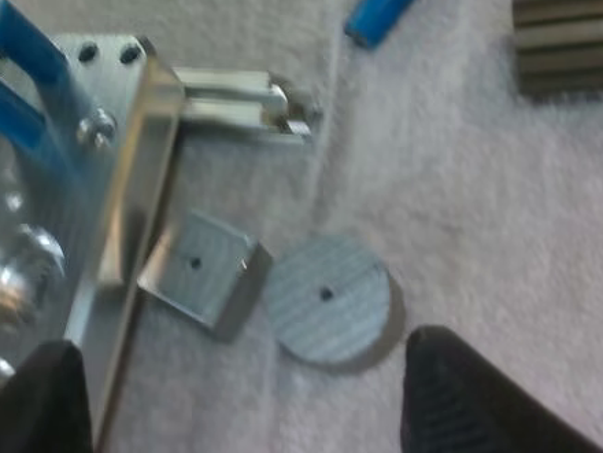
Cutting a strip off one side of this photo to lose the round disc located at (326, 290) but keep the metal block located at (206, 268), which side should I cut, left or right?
right
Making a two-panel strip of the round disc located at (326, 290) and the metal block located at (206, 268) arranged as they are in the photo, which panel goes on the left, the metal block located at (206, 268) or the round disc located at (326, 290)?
the metal block
